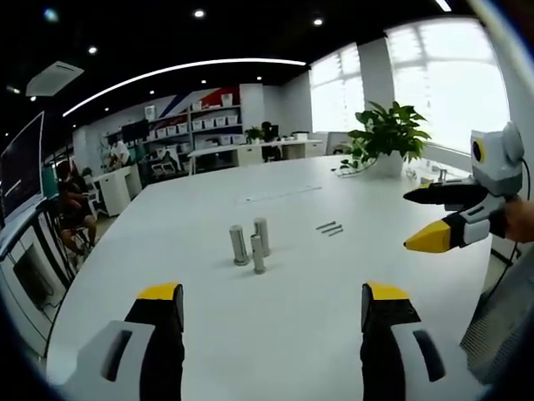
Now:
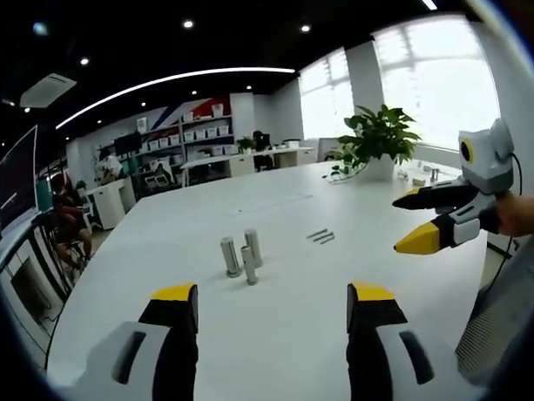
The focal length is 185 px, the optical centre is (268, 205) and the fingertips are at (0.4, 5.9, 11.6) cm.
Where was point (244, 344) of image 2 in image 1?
[250, 333]
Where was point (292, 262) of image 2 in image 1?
[300, 253]
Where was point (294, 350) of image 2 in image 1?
[302, 343]
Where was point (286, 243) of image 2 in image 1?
[294, 234]
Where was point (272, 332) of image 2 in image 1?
[279, 322]
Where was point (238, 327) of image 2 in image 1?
[245, 315]
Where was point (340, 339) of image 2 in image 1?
[352, 337]
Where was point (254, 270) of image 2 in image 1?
[263, 259]
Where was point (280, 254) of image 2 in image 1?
[289, 244]
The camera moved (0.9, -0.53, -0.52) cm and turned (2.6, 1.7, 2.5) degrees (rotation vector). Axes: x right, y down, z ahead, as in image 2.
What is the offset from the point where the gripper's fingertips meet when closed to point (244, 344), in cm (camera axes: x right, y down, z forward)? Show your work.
In image 1: (250, 333)
Lens distortion: too large to triangulate
Depth ≈ 16.1 cm
Right of the camera ≈ -2.6 cm
Down from the camera ≈ 15.4 cm
From the fingertips = (right, down, depth) - fingertips = (-2.6, 15.4, 16.1) - (0.4, 5.9, 11.6) = (-3.0, 9.5, 4.5) cm
Would closing now pinch that exact spot? no
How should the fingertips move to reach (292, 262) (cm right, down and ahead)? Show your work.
In image 1: (300, 253)
Lens distortion: small
With the camera's turn undone = (300, 253) rotated by (-2.6, -1.7, -2.5) degrees = (297, 260)
Shift in x = 297 - 292 = 5 px, too small to triangulate
Depth ≈ 30.1 cm
Right of the camera ≈ 4.1 cm
Down from the camera ≈ 9.7 cm
From the fingertips = (right, down, depth) - fingertips = (4.1, 9.7, 30.1) - (0.4, 5.9, 11.6) = (3.7, 3.8, 18.5) cm
Would closing now pinch that exact spot? no
